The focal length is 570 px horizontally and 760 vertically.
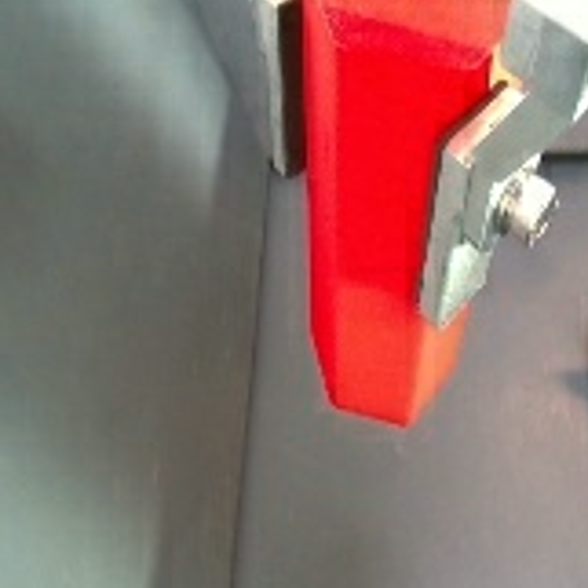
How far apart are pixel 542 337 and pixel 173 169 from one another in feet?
0.79

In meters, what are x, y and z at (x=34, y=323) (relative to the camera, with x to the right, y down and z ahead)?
(-0.112, 0.010, 0.257)

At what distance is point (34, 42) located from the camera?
306 millimetres

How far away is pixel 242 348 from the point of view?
0.35 meters

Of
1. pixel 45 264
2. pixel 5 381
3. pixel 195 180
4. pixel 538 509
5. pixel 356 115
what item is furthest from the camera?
pixel 195 180

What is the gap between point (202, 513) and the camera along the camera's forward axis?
0.944 ft

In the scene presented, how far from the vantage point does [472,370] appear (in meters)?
0.34

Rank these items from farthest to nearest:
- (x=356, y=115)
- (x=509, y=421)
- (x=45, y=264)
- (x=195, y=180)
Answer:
(x=195, y=180)
(x=509, y=421)
(x=45, y=264)
(x=356, y=115)

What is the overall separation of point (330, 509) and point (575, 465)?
0.14 meters

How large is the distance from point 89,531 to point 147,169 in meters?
0.16

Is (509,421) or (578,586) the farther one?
(509,421)

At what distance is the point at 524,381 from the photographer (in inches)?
13.12

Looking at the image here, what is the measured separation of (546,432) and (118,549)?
232mm

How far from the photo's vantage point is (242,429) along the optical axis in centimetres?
32.6

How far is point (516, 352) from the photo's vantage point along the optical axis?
0.34m

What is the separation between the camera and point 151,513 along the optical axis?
268 millimetres

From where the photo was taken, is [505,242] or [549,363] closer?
[549,363]

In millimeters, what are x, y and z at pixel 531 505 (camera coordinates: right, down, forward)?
(129, 86, 297)

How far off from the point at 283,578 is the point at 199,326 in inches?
4.44

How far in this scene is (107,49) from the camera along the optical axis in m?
0.34

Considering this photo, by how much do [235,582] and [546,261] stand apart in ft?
0.82

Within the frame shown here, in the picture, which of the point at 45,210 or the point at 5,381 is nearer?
the point at 5,381

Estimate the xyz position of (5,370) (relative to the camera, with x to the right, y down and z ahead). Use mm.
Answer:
(-118, 24, 241)
